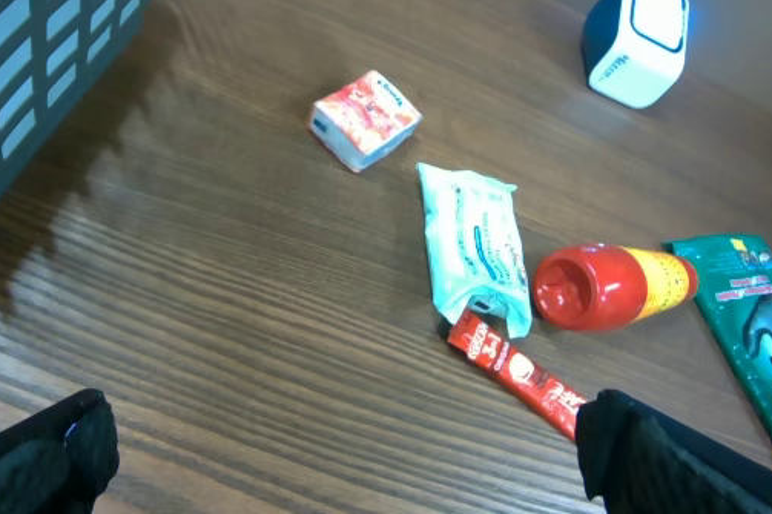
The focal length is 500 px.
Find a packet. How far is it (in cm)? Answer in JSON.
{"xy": [470, 221], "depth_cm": 33.6}
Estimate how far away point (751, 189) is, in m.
0.578
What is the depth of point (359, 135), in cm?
34.6
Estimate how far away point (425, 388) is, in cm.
30.2
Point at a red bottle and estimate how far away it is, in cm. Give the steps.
Position in the image: (603, 284)
Edges: (615, 246), (615, 327)
Apparent size = 327 - 246 = 81 px
Real size: about 5.5 cm
Distance from the camera = focal length * real size / apparent size = 500 * 5.5 / 81 = 34.0 cm
